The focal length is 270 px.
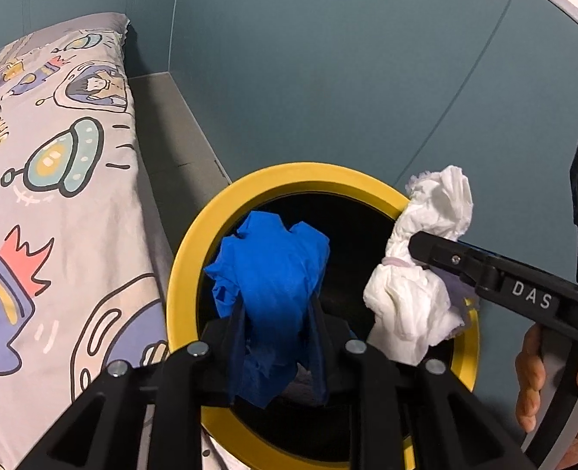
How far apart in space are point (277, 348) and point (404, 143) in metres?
0.350

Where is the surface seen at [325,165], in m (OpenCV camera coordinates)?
(0.035, -0.067, 0.248)

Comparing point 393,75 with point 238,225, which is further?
point 393,75

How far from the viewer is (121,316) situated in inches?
7.17

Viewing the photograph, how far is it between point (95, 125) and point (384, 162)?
450 mm

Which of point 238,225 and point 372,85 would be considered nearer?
point 238,225

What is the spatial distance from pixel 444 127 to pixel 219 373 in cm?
36.2

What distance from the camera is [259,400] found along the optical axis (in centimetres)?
10.9

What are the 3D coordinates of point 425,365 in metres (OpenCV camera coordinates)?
(0.042, 0.040, 0.067)

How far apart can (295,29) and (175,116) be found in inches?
33.29

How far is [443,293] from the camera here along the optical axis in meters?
0.133

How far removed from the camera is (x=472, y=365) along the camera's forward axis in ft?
0.585

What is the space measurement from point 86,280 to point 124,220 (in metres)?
0.075

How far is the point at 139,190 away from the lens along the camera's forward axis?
0.877 feet

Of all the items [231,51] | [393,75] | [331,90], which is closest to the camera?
[393,75]

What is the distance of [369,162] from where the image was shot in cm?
41.6

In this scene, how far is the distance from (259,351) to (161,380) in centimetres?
5.2

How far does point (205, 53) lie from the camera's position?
0.801 m

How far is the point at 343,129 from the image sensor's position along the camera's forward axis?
0.436 m

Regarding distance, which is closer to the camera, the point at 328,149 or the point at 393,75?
the point at 393,75

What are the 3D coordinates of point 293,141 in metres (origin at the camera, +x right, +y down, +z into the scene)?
(0.011, -0.206, 0.564)

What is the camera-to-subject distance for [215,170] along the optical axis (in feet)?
3.076

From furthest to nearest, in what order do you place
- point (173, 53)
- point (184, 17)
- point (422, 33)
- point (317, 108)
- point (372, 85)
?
point (173, 53), point (184, 17), point (317, 108), point (372, 85), point (422, 33)
